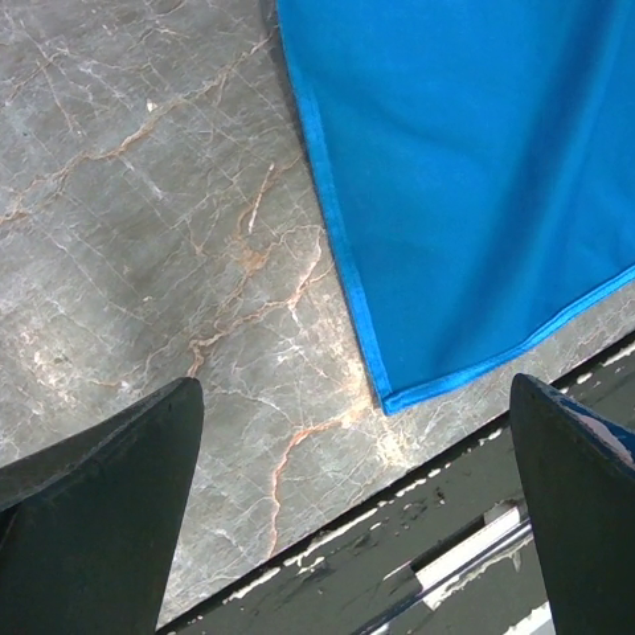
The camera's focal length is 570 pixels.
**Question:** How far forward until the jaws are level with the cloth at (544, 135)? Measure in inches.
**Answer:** About 7.6 inches.

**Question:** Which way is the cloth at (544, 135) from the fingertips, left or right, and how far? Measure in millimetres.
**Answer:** Maybe 103 millimetres to the right.

